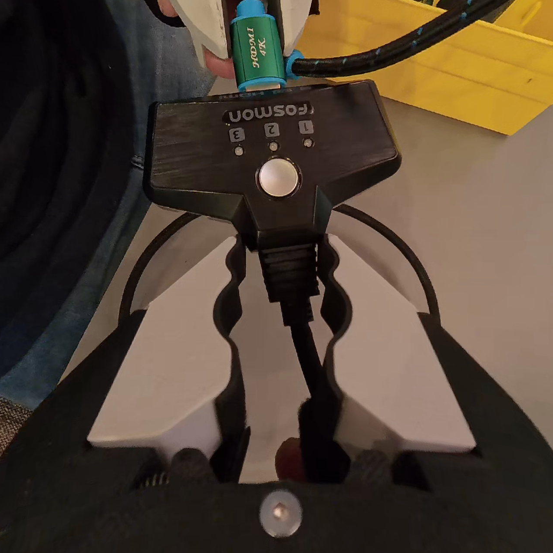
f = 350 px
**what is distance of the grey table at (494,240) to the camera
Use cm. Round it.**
33cm.

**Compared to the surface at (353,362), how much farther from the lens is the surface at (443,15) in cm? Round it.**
3cm.

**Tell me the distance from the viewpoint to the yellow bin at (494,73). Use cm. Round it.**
30cm.

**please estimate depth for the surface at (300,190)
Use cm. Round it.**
13cm.

